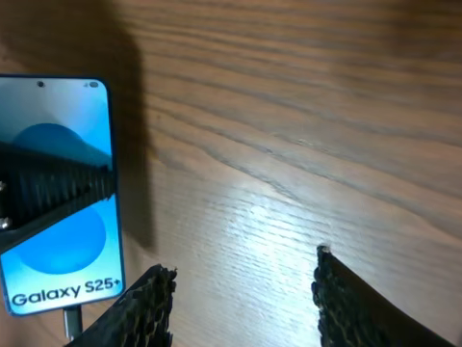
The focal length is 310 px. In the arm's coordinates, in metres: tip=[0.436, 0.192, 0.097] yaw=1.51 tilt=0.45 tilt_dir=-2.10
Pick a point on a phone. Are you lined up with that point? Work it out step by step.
Phone: pixel (41, 114)
Where the gripper would land: (303, 193)
Gap right in the image ≈ -0.142 m
Gap up in the image ≈ 0.047 m
Image right, in the arm's axes = (cos(yaw), sin(yaw)) = (cos(1.51), sin(1.51)) = (0.061, 0.998)
Image up, in the arm's axes = (-sin(yaw), cos(yaw)) = (-0.998, 0.061)
Move = gap right × image right + gap up × image up = -0.142 × (0.061, 0.998) + 0.047 × (-0.998, 0.061) = (-0.056, -0.139) m
New position = tip + move = (0.436, 0.192) + (-0.056, -0.139) = (0.380, 0.053) m
Distance to move = √((-0.056)² + (-0.139)²) = 0.150 m
Lined up (within 0.02 m)? 0.150 ≥ 0.02, so no
